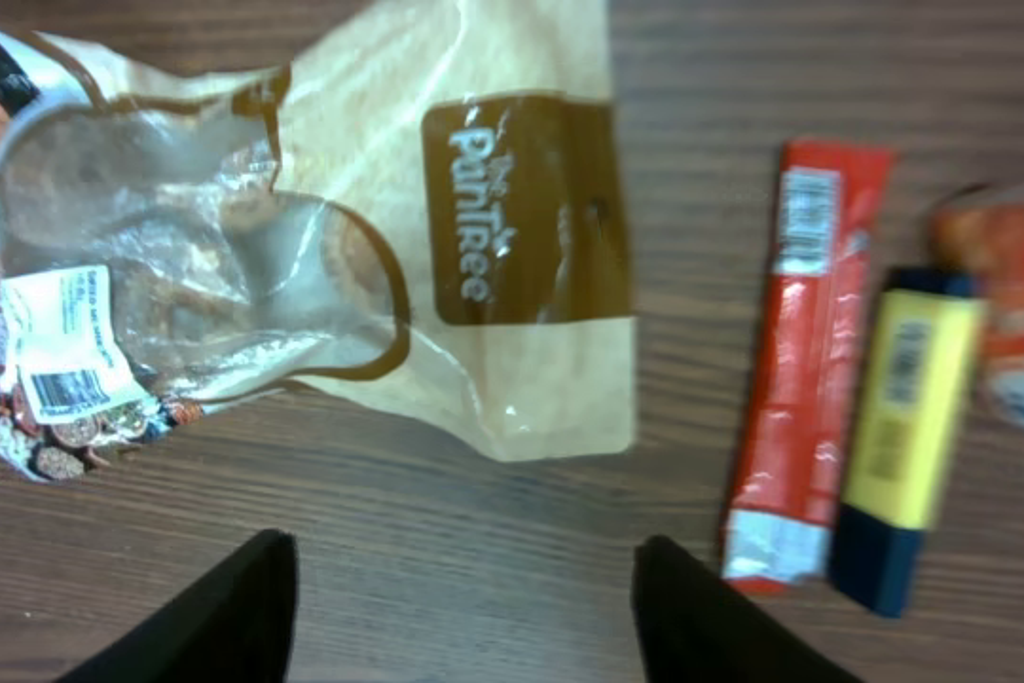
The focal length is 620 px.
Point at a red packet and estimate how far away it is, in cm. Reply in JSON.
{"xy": [837, 173], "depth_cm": 19.3}
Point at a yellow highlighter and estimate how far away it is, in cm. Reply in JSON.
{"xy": [933, 310], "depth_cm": 18.6}
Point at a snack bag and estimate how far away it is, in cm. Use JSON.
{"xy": [327, 221], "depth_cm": 19.6}
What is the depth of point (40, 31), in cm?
20.7
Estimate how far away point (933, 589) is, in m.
0.22
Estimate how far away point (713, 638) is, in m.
0.07
